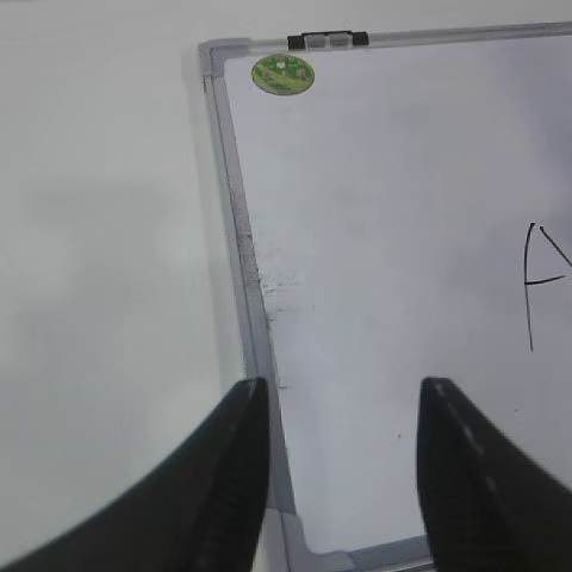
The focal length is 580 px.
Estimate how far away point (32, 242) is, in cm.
40.0
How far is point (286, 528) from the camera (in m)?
0.305
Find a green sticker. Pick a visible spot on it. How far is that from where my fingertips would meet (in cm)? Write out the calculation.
Where the fingertips would meet: at (347, 439), depth ≈ 12.0 cm
Green sticker: at (281, 74), depth ≈ 51.3 cm
Ahead = object depth - fingertip depth = 51.3 - 12.0 = 39.3 cm
Right of the fingertips ≈ -4.8 cm
Down from the fingertips ≈ -20.3 cm
Distance = sqrt(ahead^2 + right^2 + down^2) = sqrt(39.3^2 + (-4.8)^2 + (-20.3)^2) = 44.5 cm
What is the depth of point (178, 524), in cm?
6.9
